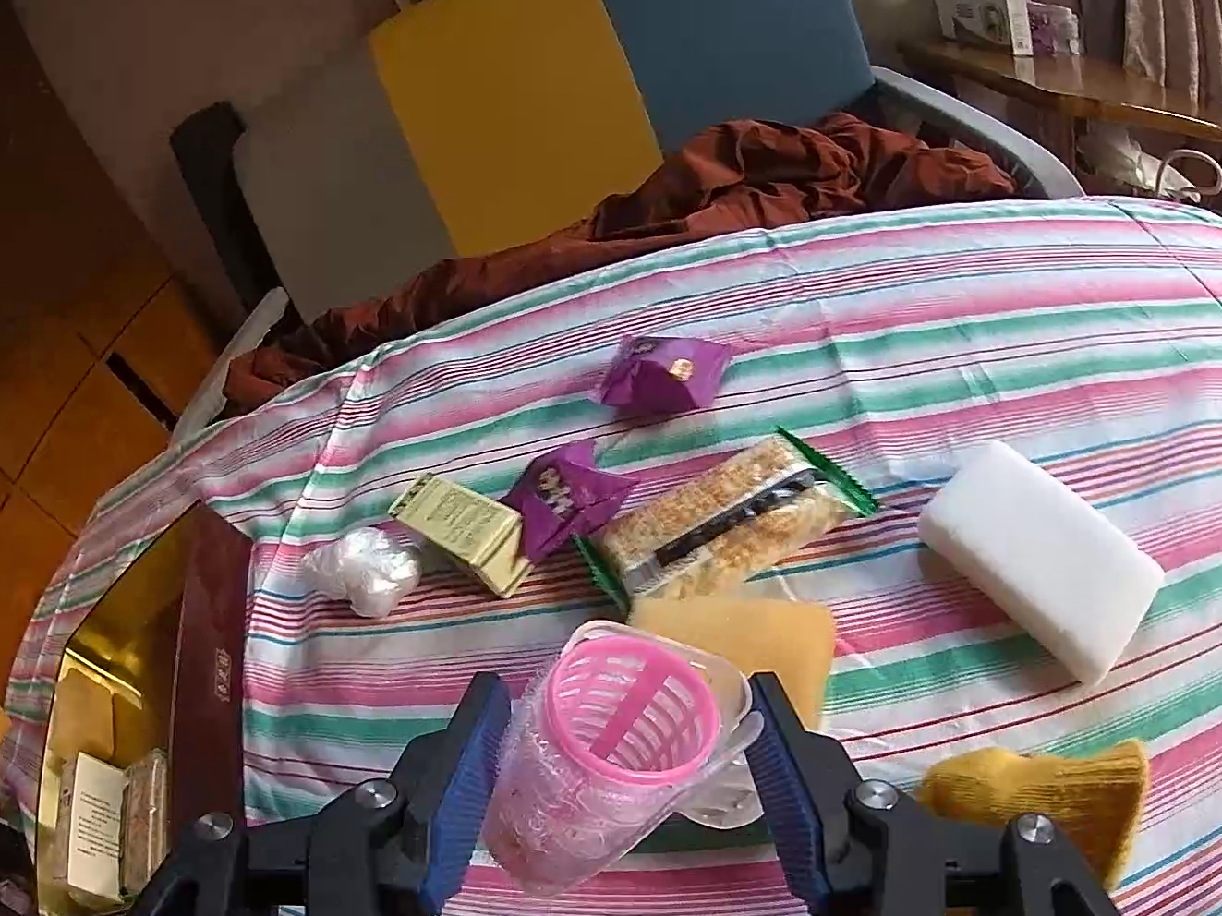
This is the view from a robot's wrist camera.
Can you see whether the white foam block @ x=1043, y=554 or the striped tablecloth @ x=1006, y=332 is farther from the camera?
the striped tablecloth

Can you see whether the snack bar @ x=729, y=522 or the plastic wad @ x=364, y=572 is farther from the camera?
the plastic wad

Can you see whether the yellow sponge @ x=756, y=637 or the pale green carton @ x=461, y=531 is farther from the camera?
the pale green carton

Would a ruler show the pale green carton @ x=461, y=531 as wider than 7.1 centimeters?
no

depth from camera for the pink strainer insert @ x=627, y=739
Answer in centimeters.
11.6 centimeters

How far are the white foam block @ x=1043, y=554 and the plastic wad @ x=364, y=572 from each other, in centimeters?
28.9 centimeters

